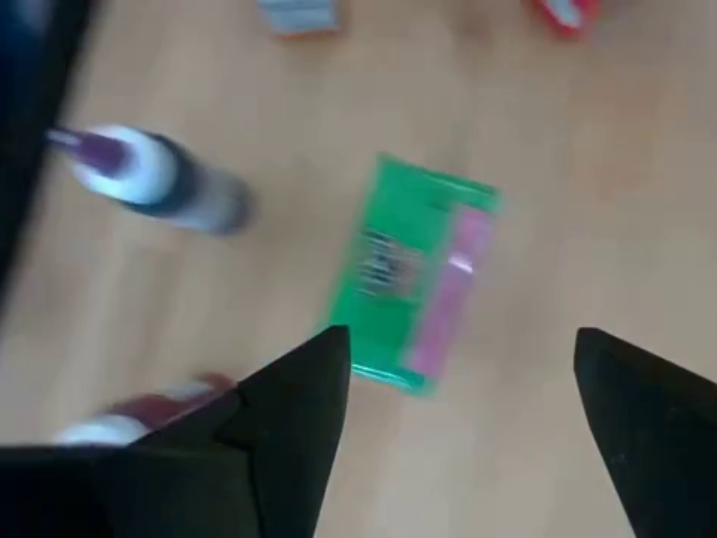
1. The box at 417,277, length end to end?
Roughly 6.9 cm.
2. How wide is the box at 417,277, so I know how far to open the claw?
Roughly 3.8 cm.
